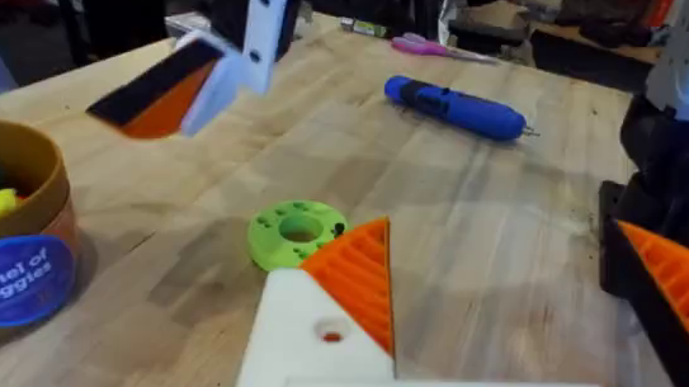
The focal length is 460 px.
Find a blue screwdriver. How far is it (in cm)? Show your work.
Location: (489, 118)
Opposite edges: (455, 124), (466, 94)
Size in pixels = √((466 − 455)² + (124 − 94)²) = 32 px
Actual size ≈ 4.2 cm
Depth = focal length × actual size ÷ size in pixels = 460 × 4.2 ÷ 32 = 60.4 cm
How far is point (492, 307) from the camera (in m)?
0.388
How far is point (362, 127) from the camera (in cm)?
61.2
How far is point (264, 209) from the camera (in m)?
0.415
